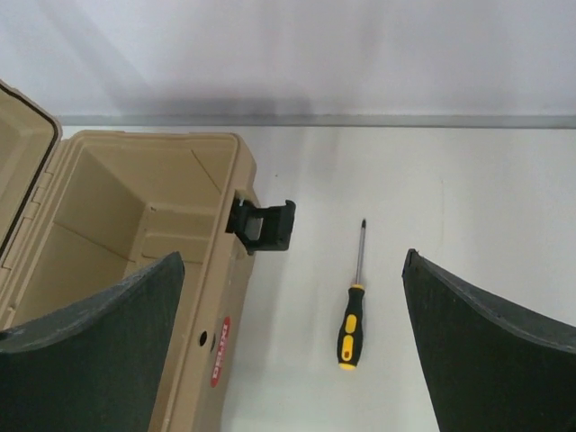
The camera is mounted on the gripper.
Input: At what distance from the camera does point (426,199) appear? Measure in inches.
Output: Estimated at 21.6in.
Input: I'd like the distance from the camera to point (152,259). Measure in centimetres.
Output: It's 58.4cm away.
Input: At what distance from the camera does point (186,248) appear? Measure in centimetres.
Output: Approximately 58.2cm.
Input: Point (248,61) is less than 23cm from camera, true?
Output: No.
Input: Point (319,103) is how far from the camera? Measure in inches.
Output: It's about 24.8in away.
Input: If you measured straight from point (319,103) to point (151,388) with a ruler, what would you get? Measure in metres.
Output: That's roughly 0.573m.
